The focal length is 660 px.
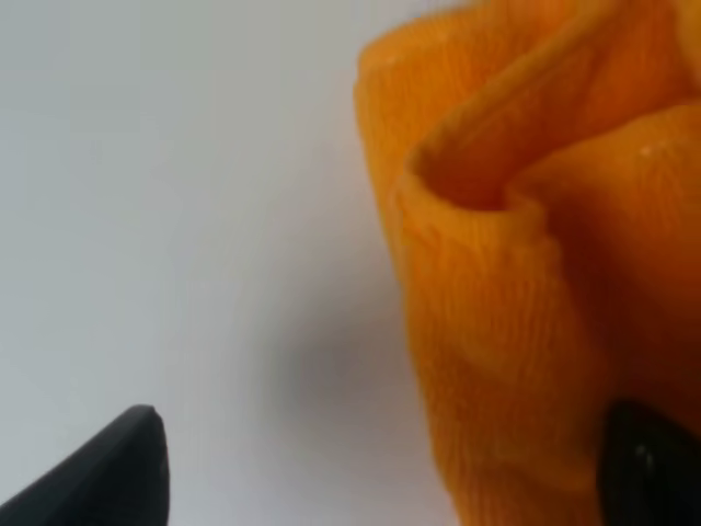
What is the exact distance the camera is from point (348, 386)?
0.156m

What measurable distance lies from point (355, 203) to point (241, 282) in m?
0.034

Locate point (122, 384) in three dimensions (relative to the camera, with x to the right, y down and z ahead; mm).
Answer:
(-54, 30, 160)

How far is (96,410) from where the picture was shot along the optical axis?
0.160m

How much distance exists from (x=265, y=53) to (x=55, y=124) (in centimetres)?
5.6

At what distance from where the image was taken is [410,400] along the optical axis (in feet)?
0.506

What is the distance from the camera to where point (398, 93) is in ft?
0.448

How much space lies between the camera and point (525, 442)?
108mm

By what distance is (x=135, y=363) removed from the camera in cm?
16.0

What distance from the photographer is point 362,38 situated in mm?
164

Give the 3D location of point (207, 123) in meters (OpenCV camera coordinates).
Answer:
(-0.035, -0.034, 0.166)

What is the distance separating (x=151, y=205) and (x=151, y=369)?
0.040 metres

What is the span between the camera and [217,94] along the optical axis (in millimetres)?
167

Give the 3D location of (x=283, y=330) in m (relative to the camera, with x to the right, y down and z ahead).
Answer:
(-0.016, 0.017, 0.159)

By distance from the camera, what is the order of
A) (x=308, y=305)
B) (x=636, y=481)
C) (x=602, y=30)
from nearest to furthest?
(x=636, y=481), (x=602, y=30), (x=308, y=305)

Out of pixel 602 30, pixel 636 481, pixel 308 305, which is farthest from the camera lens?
pixel 308 305

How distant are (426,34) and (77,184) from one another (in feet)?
0.304

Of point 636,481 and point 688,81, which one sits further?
point 688,81

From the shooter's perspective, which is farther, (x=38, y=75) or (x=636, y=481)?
(x=38, y=75)

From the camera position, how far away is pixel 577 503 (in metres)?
0.109

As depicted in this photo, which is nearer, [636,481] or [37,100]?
[636,481]

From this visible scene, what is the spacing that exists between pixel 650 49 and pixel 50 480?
120 mm

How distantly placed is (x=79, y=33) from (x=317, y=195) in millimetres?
74
